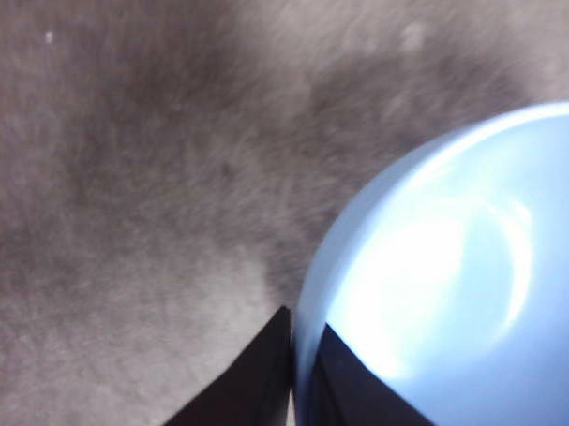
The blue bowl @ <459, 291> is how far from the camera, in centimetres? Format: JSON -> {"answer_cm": 16.2}
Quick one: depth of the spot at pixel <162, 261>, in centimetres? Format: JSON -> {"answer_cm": 15.3}
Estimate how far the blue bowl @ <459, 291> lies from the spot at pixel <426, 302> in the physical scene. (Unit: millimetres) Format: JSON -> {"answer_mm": 14}
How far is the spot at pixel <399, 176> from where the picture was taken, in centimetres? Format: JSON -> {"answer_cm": 9.4}
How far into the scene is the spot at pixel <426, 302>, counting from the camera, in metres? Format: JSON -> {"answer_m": 0.161}
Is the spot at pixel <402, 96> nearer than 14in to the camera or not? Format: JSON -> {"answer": true}
